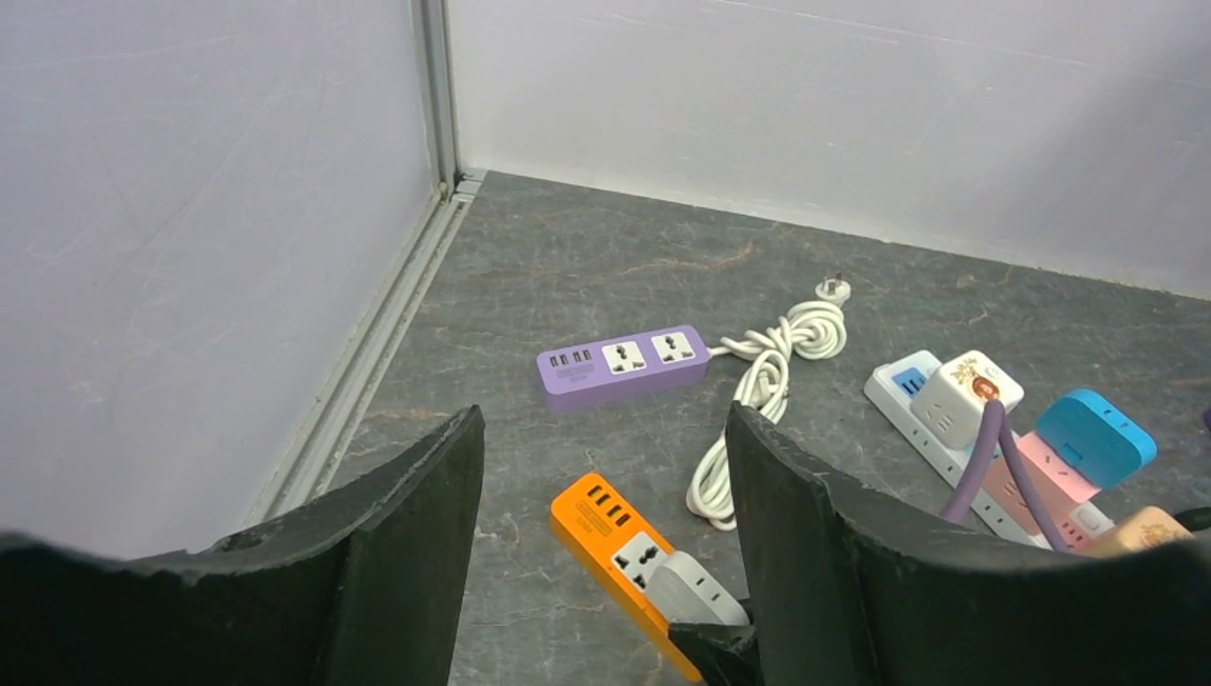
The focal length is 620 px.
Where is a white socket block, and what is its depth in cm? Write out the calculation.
Pixel: (968, 379)
Edge pixels: (931, 432), (997, 366)
Apparent span = √((997 - 931)² + (432 - 366)²) = 93 px
True span ≈ 7.7 cm
Depth = focal length · true span / apparent span = 620 · 7.7 / 93 = 51.3 cm
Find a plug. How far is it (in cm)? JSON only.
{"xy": [687, 593], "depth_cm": 37.6}
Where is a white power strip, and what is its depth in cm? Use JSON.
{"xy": [947, 460], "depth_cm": 54.1}
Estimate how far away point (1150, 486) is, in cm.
57.2
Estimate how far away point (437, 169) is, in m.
0.79
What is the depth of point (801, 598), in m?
0.09
